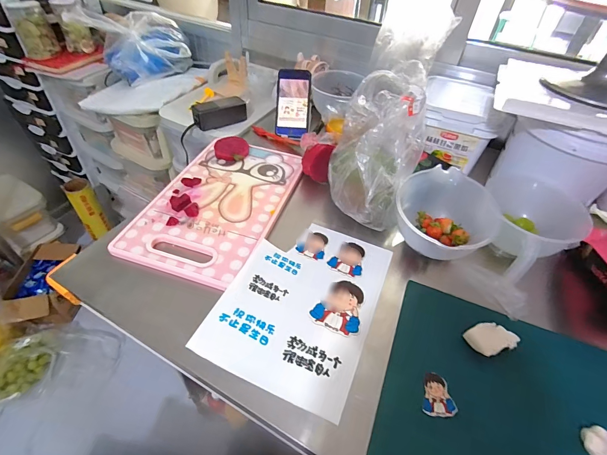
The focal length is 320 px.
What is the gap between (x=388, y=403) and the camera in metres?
0.39

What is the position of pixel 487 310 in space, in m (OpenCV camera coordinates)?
(0.265, 0.120, 0.468)

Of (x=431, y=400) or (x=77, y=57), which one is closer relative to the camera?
(x=431, y=400)

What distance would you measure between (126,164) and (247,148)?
621mm

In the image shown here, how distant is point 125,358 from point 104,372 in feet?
0.23

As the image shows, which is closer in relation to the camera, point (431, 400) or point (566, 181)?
point (431, 400)

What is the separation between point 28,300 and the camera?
3.546 ft

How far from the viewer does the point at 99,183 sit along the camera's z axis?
1.33 metres

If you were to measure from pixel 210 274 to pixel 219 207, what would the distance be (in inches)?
5.69

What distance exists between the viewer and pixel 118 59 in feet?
3.01

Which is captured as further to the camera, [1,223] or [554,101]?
[1,223]

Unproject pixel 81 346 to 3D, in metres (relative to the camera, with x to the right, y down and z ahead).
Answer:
(-0.747, 0.399, 1.088)

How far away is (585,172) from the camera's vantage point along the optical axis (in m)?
0.54

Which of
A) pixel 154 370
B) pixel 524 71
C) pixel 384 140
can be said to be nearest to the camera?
pixel 384 140

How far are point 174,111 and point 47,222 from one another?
0.81 metres

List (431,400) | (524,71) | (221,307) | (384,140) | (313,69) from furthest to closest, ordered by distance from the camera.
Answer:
(313,69) > (524,71) > (384,140) > (221,307) > (431,400)

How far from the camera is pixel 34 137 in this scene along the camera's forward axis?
127.1 centimetres

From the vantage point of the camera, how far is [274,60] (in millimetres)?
982

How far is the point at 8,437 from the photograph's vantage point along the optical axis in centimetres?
94.3

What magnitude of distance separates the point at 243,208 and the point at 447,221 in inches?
14.09

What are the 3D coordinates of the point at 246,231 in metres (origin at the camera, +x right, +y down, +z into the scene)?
(-0.097, 0.008, 0.547)

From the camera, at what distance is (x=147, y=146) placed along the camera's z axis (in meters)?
0.97

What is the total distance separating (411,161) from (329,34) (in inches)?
24.65
